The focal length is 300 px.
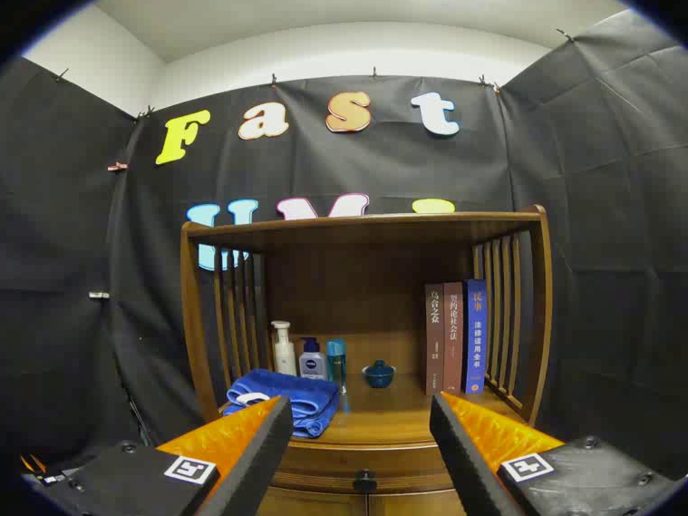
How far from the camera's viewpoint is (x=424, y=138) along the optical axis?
3.673ft

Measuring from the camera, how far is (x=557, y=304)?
85.1 centimetres

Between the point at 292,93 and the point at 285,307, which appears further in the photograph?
the point at 292,93

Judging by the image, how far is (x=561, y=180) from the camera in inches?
33.99

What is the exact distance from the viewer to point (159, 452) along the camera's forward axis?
0.060 m

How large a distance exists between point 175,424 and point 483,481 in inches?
61.13

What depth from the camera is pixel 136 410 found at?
39.23 inches

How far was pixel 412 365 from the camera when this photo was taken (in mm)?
701

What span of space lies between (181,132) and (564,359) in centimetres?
196.6

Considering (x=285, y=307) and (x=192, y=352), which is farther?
(x=285, y=307)

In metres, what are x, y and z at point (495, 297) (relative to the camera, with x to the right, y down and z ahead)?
(0.306, 0.089, 0.541)

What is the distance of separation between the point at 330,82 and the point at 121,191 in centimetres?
116.8

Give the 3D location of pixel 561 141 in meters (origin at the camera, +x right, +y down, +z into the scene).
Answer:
(0.837, -0.552, 0.843)

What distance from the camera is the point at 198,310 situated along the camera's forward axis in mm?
432

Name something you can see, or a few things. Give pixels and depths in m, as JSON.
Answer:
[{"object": "small blue bowl", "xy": [378, 374], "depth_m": 0.592}, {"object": "folded blue towel", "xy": [320, 398], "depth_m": 0.444}, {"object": "countertop", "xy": [391, 419], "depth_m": 0.447}, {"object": "wooden cabinet", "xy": [368, 338], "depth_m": 0.729}, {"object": "drawer", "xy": [359, 462], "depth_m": 0.347}]

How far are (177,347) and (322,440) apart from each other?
39.67 inches

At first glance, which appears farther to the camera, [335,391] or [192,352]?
[335,391]

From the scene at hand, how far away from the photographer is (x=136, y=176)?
3.793 feet
